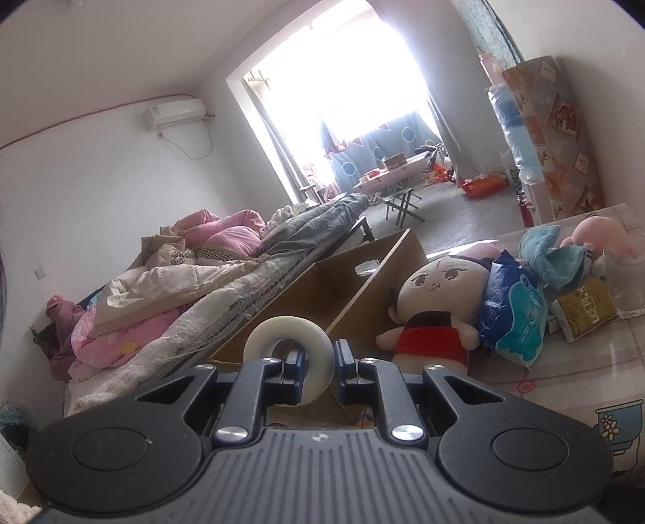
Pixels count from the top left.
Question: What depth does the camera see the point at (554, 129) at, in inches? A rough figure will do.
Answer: That's 23 inches.

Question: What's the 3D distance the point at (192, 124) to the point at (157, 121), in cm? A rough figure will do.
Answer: About 56 centimeters apart.

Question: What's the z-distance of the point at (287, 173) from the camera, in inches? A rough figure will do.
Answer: 132 inches, roughly.

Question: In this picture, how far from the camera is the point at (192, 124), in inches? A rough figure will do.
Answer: Depth: 119 inches.

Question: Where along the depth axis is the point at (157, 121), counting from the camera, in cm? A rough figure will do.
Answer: About 254 centimeters from the camera.

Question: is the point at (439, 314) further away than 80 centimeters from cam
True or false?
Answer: False

